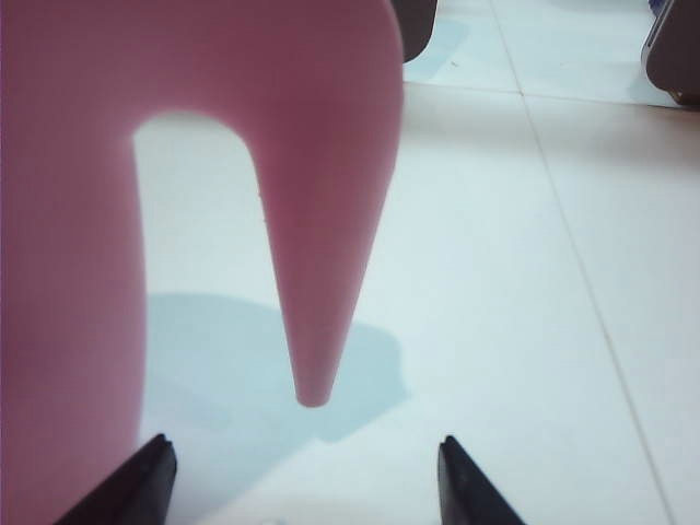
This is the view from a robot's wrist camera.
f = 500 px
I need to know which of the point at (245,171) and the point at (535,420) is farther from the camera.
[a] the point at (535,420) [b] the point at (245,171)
[b] the point at (245,171)

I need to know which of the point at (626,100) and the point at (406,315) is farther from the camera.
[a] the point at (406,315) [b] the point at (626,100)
[b] the point at (626,100)

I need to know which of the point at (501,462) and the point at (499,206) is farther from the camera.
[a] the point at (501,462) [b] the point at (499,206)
[b] the point at (499,206)

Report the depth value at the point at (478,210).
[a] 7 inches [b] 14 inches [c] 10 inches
[b] 14 inches

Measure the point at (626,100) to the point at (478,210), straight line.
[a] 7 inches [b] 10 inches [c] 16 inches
[b] 10 inches

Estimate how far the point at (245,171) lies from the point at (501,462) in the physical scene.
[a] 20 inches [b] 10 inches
[b] 10 inches

